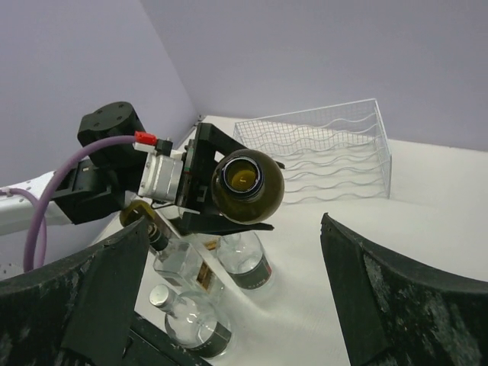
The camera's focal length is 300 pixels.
what is distance of the bottle at (x=248, y=183) to the camera Roughly 0.286 meters from the viewpoint.
What's the grasp width for the bottle at (x=248, y=183)? Maybe 0.072 meters.
From this vantage point, how far off is the rack? 0.865 meters.
